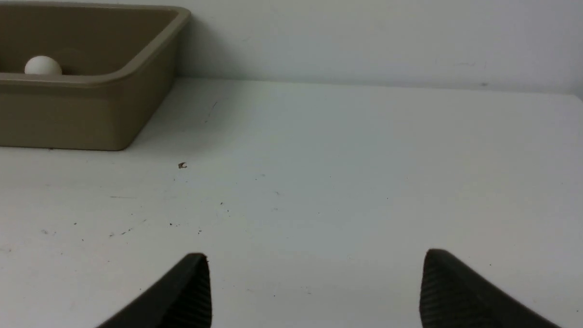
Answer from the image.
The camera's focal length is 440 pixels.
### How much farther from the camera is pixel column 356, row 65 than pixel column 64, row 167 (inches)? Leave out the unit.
6.0

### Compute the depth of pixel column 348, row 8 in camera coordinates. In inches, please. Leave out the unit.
21.2

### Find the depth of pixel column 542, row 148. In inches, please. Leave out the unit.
17.9

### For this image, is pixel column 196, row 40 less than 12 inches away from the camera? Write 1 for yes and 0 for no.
0

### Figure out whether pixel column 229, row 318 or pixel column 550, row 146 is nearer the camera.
pixel column 229, row 318

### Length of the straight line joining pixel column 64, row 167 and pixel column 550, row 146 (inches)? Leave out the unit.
19.4

